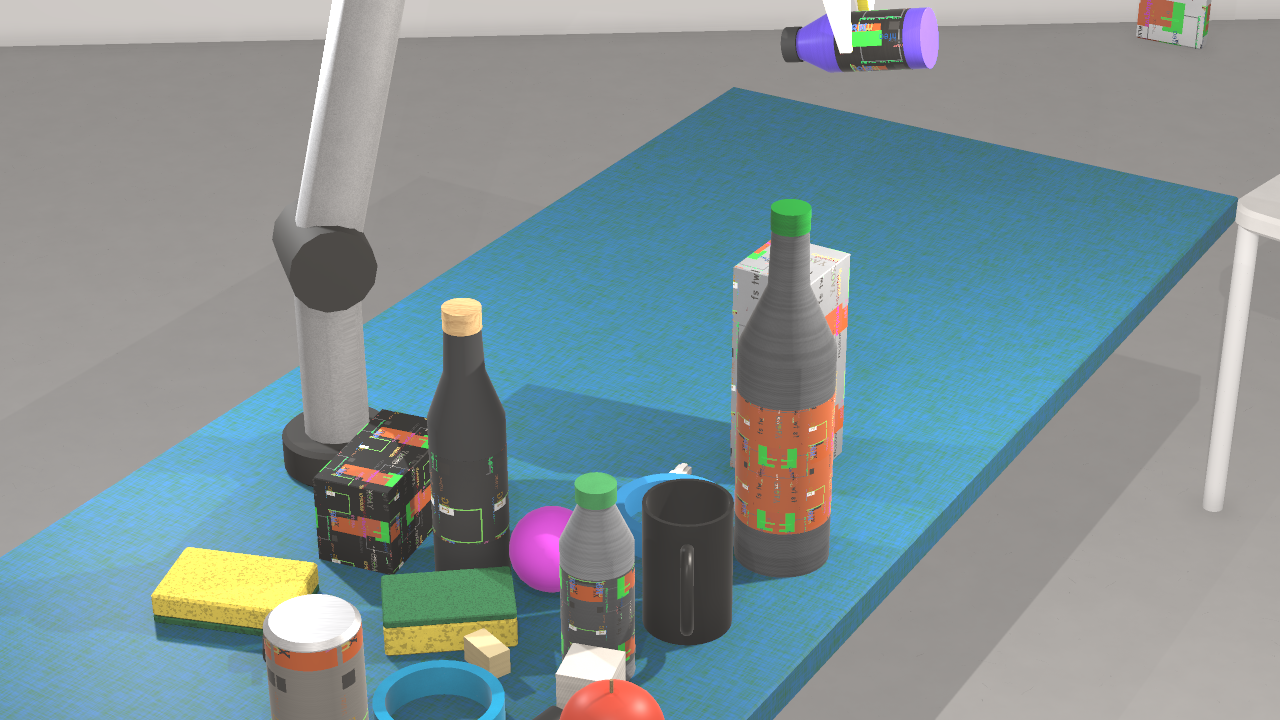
The distance from the camera to the sponge seen at (x=229, y=589) is 1.78 m.
Measured from the camera, the farther of the bottle seen at (x=467, y=450) and the point at (x=256, y=277) is the point at (x=256, y=277).
The point at (x=374, y=449) sits 1.86 m from the camera.
The point at (x=556, y=548) and the bottle seen at (x=467, y=450) are 0.10 m apart.
Of the pair the point at (x=556, y=548) and the point at (x=597, y=418), the one farther out is the point at (x=597, y=418).
The sponge seen at (x=229, y=589) lies at a distance from the point at (x=1146, y=527) of about 1.76 m.
In this image, the depth of the point at (x=1146, y=527) is roughly 3.22 m.
The point at (x=171, y=74) has a depth from the camera of 4.74 m.
